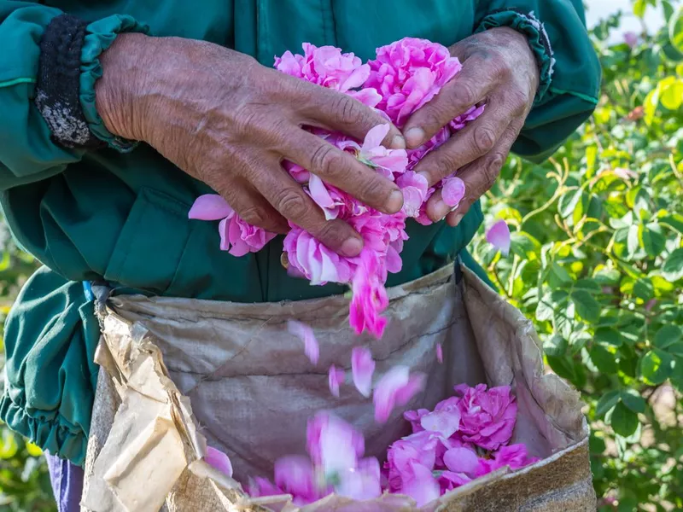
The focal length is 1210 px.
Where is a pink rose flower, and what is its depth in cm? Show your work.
Position in the image: (487, 415)
Opposite edges: (477, 385), (497, 449)
Size in pixels = √((497 − 477)² + (449 − 385)²) = 67 px
Real size ≈ 4.4 cm
Depth = focal length × real size / size in pixels = 1210 × 4.4 / 67 = 79.5 cm
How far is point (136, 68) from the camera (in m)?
0.680
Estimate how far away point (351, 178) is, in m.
0.670
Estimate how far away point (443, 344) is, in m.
0.855
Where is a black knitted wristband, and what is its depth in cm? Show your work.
Position in the image: (64, 83)
Opposite edges: (57, 16), (69, 146)
Size in pixels = √((69 − 57)² + (146 − 16)²) = 131 px
Real size ≈ 7.2 cm
Depth = focal length × real size / size in pixels = 1210 × 7.2 / 131 = 66.5 cm
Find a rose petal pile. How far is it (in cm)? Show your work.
Position in the image: (376, 229)
Opposite edges: (315, 283), (412, 37)
Size in pixels = √((412 − 315)² + (283 − 37)²) = 264 px
Real size ≈ 15.6 cm
Depth = focal length × real size / size in pixels = 1210 × 15.6 / 264 = 71.5 cm
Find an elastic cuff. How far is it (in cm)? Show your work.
Position in the image: (95, 72)
Opposite edges: (98, 139), (105, 18)
Size in pixels = √((105 − 98)² + (139 − 18)²) = 121 px
Real size ≈ 6.8 cm
Depth = focal length × real size / size in pixels = 1210 × 6.8 / 121 = 68.0 cm
